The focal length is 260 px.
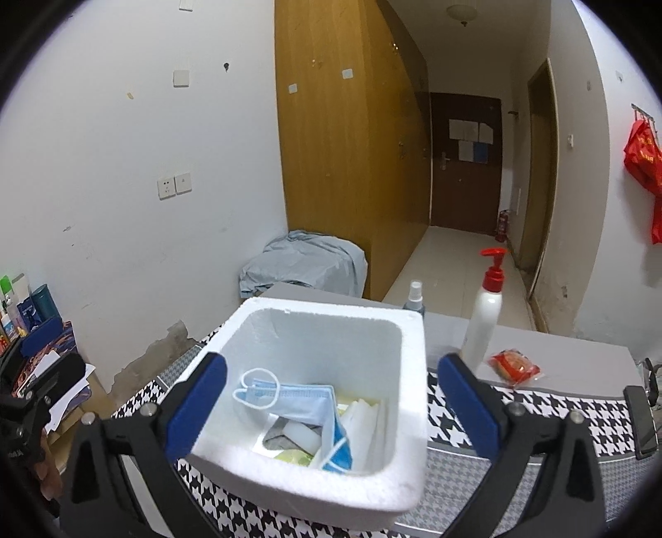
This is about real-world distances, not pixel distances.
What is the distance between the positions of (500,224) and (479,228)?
1.216ft

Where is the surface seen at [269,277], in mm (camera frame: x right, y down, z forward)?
(-309, -23, 1239)

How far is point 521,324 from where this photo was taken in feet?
4.79

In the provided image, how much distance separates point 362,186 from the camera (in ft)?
4.29

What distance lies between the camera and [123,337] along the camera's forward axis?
0.79 metres

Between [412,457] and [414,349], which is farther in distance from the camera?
[414,349]

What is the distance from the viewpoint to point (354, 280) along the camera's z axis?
1431 millimetres

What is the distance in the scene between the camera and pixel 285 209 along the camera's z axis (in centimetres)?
162.0

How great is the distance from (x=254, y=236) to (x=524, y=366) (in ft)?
4.63

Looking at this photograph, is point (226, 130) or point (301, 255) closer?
point (226, 130)

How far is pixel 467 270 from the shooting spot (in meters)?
2.26

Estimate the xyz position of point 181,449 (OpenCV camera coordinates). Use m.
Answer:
(-0.051, 0.057, 0.060)

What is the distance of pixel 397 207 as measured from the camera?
1858 mm

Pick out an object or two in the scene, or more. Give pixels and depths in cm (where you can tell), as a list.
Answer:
- crumpled pale blue sheet (306, 264): 129.6 cm
- red-wrapped snack packet (514, 366): 30.2 cm
- small clear spray bottle (415, 296)
- blue face mask (289, 400): 23.2 cm
- white foam box (408, 414): 13.3 cm
- table (578, 364)

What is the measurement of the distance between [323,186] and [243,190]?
1.526 ft

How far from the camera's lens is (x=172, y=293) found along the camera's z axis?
100.8cm

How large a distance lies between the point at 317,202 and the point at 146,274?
1.04 m

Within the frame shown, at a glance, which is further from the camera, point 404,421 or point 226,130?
point 226,130
